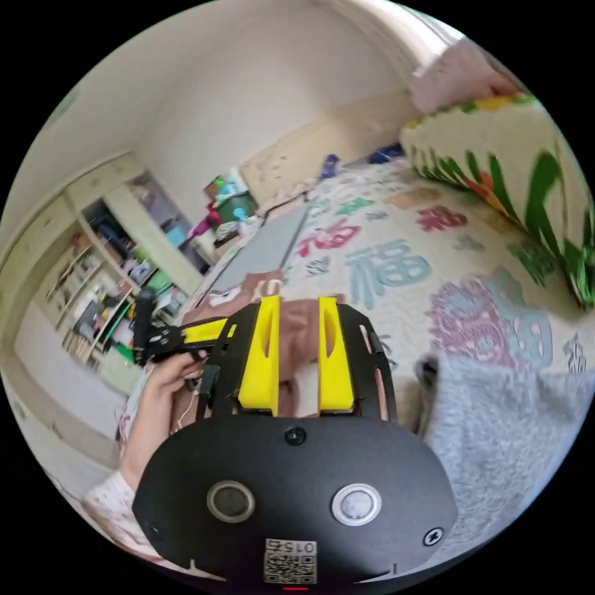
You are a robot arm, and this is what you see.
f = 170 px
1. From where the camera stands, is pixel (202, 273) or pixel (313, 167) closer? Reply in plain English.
Pixel (313, 167), it seems.
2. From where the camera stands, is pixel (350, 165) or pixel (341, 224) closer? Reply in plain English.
Pixel (341, 224), it seems.
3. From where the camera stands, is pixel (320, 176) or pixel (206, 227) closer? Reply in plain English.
Pixel (320, 176), it seems.
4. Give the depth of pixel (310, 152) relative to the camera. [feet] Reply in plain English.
7.0 ft, roughly.
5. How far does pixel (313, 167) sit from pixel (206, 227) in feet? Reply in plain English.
Close to 7.7 ft.
